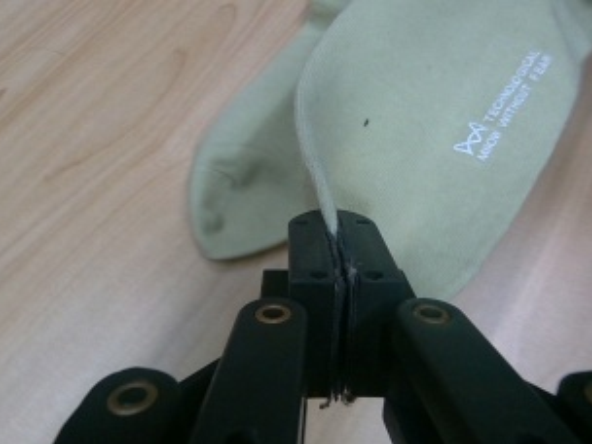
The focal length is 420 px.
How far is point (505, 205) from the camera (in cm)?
10.6
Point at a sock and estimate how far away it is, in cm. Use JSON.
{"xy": [439, 84], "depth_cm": 11.6}
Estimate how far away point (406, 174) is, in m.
0.108
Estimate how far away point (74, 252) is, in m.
0.188
